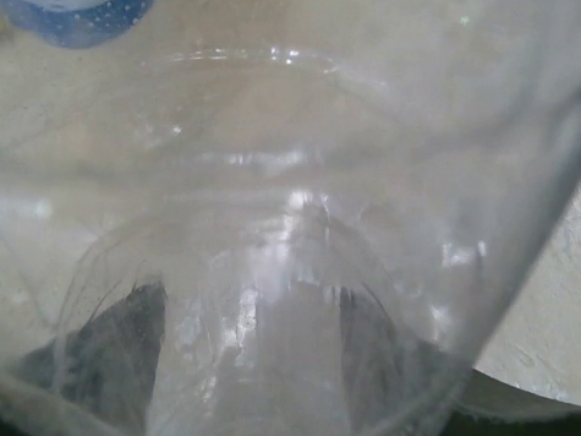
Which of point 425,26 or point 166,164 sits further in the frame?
point 425,26

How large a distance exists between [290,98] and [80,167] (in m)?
0.124

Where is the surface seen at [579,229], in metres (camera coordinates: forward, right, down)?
(0.240, 0.144, 0.006)

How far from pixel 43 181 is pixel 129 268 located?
0.245 ft

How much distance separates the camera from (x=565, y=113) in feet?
0.883

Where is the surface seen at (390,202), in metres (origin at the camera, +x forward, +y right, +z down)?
(0.249, 0.052, -0.008)

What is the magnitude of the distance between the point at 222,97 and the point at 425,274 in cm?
14.9

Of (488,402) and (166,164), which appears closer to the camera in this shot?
(488,402)

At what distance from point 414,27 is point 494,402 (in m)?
0.272

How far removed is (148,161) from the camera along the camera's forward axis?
260mm

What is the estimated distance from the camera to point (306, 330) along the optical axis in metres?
0.214

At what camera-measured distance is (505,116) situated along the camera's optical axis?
0.269m

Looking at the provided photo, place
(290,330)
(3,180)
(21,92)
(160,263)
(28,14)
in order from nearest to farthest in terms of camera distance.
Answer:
(28,14) < (290,330) < (160,263) < (3,180) < (21,92)

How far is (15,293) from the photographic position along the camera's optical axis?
0.769 ft

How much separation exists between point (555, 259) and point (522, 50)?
13.1 cm

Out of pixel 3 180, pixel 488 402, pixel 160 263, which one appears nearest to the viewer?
pixel 488 402

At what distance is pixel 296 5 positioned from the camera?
0.975 feet

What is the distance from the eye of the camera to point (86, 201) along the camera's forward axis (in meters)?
0.251

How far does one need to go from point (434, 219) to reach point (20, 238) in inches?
8.47

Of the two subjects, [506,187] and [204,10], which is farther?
[204,10]

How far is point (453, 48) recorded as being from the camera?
0.288m

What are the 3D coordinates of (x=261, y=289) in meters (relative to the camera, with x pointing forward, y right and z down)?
(0.225, -0.014, 0.034)

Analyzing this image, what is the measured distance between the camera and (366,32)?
11.49 inches
